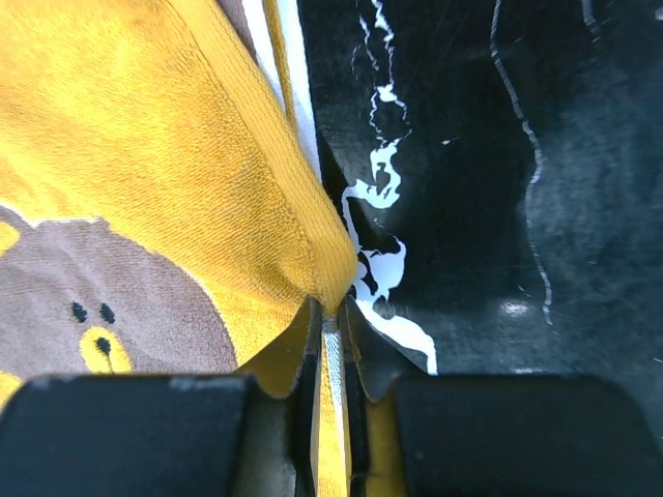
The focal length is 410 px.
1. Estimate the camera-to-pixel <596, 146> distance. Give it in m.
0.116m
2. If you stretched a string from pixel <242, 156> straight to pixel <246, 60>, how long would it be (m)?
0.031m
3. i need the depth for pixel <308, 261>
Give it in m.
0.145m
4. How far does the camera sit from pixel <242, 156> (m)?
0.141m
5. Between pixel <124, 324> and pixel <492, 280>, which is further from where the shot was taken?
pixel <124, 324>
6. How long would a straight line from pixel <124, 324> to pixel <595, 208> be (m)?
0.202m
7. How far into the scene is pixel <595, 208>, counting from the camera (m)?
0.122m
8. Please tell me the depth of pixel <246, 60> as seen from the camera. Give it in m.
0.131m
